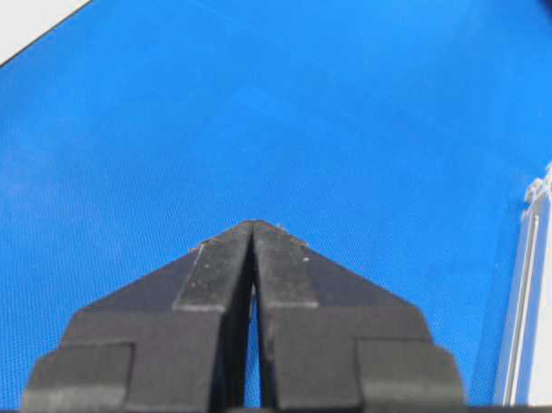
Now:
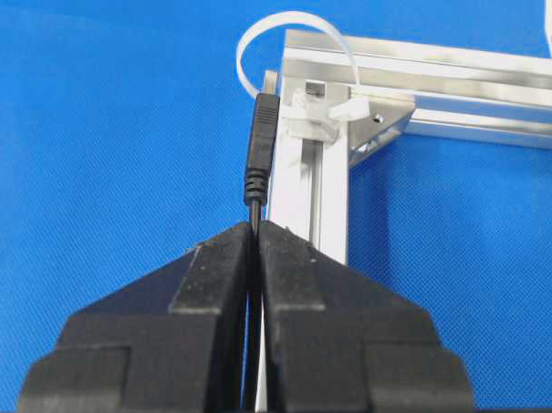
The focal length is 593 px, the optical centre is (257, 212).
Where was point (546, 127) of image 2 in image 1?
out of view
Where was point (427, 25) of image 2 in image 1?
out of view
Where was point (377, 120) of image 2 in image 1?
out of view
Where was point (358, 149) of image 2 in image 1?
out of view
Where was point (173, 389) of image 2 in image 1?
on the gripper
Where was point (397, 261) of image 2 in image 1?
out of view
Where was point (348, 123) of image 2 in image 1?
out of view
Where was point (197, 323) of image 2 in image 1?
on the gripper
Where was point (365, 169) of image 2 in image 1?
out of view
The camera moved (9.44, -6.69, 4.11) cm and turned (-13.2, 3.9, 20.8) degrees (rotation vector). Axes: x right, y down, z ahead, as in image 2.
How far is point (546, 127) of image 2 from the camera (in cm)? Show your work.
Match in image 1: out of view, so can't triangulate
Depth by eye ≈ 25.9 cm
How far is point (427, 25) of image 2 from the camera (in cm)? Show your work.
Match in image 1: out of view, so can't triangulate
Depth by eye ≈ 30.6 cm
